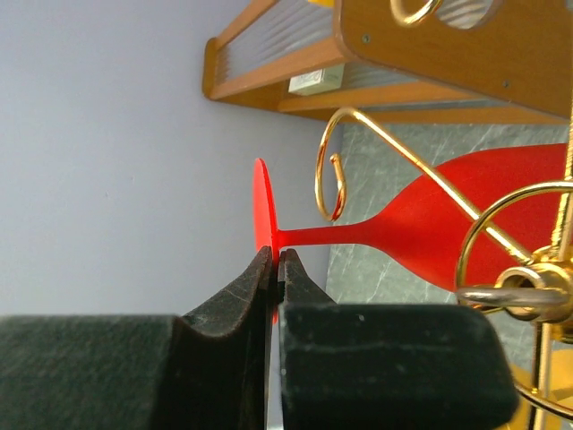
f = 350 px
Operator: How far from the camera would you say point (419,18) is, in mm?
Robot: 112 millimeters
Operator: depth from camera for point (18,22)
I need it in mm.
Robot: 539 millimeters
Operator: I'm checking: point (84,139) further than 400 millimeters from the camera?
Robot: yes
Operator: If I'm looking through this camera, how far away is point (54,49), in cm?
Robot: 56.0 centimeters
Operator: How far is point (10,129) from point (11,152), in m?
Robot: 0.037 meters
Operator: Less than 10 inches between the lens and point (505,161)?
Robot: yes
